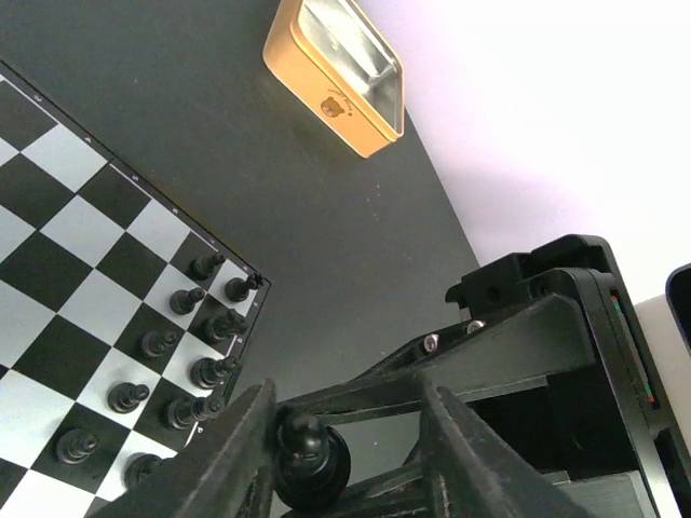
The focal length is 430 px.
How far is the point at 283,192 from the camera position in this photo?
40.0 cm

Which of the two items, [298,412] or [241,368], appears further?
[241,368]

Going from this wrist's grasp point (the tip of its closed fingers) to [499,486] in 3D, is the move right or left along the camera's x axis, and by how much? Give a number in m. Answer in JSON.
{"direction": "right", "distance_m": 0.019}

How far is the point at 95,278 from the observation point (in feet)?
0.752

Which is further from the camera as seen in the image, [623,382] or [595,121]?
[595,121]

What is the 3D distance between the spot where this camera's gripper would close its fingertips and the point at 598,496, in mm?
63

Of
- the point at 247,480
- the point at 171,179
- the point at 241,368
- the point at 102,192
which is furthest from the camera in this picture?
the point at 171,179

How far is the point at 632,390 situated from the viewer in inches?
4.36

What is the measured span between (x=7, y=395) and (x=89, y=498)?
0.196 ft

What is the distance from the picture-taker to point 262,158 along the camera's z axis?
39.6 cm

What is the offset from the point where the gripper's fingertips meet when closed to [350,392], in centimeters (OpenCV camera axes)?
(0.0, -0.1, 1.0)

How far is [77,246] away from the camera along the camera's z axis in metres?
0.228

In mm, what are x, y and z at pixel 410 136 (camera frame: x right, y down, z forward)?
(104, -206, 693)

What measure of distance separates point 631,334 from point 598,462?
39 millimetres

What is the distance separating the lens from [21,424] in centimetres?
18.4

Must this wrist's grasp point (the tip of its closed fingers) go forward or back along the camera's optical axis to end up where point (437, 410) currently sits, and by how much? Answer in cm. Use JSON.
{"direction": "back", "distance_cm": 1.8}

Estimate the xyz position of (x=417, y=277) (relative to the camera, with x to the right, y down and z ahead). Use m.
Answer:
(0.090, 0.020, 0.545)

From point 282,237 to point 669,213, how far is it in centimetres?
58.5

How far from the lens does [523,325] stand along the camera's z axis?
0.364 feet

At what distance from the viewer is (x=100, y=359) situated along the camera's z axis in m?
0.218

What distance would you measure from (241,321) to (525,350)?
20.4cm

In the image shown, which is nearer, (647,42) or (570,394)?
(570,394)

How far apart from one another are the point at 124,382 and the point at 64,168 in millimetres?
125

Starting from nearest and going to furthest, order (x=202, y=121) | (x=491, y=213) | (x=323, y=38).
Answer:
(x=202, y=121), (x=323, y=38), (x=491, y=213)

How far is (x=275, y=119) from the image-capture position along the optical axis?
1.416 feet

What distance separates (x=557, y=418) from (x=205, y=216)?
0.275 metres

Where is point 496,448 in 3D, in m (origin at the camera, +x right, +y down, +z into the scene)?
(0.022, 0.028, 0.063)
